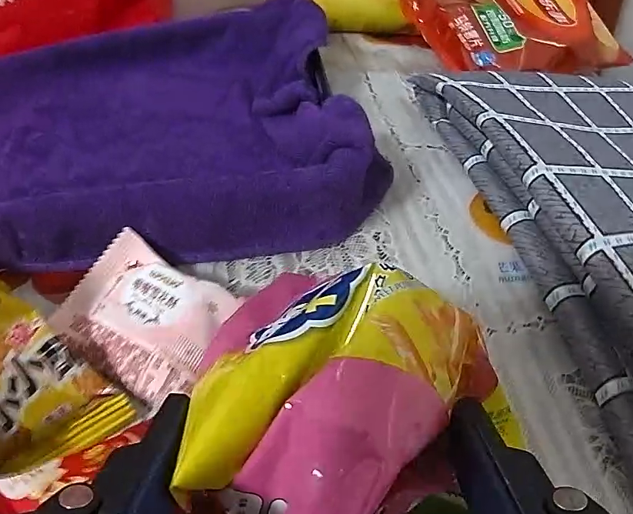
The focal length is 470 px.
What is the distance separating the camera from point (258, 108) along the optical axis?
0.836 feet

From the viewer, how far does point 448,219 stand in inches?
8.18

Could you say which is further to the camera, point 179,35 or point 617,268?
point 179,35

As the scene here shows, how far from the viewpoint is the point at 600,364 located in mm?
140

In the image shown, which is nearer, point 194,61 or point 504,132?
point 504,132

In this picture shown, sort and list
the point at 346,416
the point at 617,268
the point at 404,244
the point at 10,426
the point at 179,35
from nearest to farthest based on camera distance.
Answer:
the point at 346,416
the point at 10,426
the point at 617,268
the point at 404,244
the point at 179,35

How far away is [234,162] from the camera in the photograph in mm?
228

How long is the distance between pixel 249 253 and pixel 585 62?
1.033 feet

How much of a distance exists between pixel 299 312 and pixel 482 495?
0.185 ft

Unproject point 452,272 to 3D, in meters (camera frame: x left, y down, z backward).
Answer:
(-0.055, 0.006, -0.186)

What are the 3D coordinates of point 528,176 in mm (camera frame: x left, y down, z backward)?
(-88, -34, -182)

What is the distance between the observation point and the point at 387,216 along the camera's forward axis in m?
0.210

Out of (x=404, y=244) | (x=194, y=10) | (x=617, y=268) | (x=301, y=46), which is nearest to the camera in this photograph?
(x=617, y=268)

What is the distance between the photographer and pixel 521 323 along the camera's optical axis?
16.9cm

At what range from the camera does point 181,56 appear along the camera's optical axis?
0.312m

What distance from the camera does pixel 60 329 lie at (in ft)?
0.501

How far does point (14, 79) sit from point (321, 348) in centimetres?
34.7

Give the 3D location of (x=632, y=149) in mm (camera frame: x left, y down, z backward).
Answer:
(-178, -63, -221)

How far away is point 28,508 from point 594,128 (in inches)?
11.99

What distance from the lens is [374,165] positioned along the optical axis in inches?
8.00

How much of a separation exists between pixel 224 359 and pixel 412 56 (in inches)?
12.49

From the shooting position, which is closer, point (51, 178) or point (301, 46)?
point (51, 178)

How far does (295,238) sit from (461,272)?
6.8 cm
